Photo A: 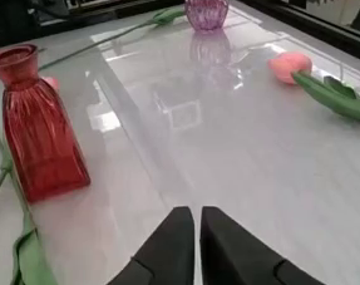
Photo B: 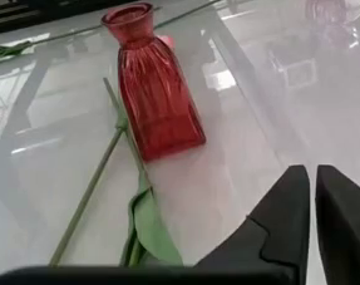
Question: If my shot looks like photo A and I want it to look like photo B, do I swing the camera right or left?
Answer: left

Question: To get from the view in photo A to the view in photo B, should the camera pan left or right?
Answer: left

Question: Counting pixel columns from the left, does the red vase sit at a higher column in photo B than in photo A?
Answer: yes

